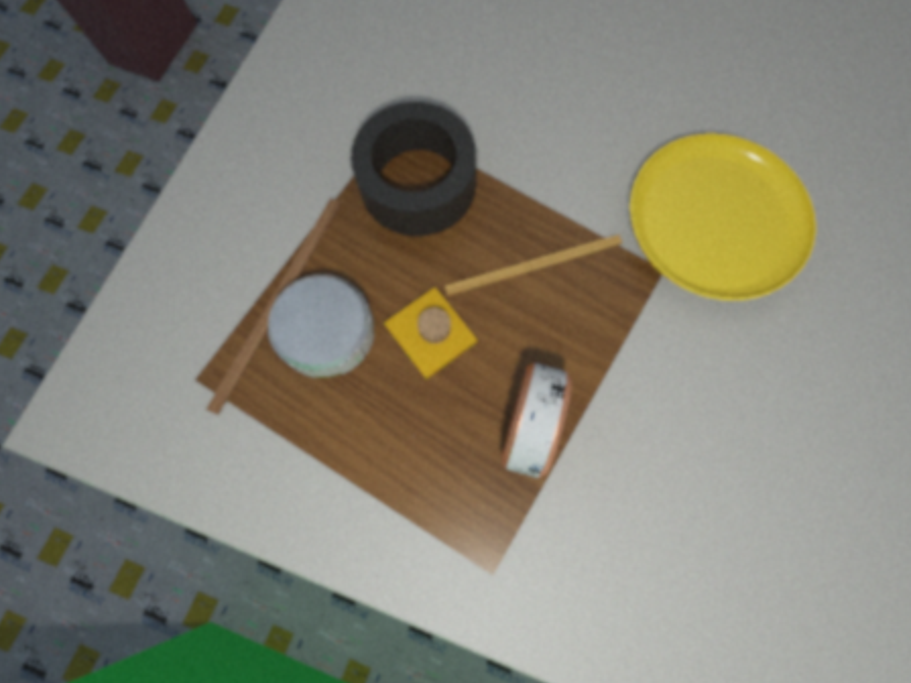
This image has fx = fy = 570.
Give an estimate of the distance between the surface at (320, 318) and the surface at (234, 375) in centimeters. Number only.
9.4
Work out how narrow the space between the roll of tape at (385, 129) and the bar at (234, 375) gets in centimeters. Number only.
2.0
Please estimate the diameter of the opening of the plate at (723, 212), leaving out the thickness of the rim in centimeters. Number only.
16.8
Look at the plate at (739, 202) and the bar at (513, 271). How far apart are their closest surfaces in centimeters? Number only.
1.3
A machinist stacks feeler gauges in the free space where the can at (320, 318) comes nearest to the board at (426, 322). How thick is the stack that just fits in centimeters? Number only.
0.9
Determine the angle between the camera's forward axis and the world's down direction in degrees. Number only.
17
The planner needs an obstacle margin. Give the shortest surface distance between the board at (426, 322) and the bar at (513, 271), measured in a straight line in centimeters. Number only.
0.6
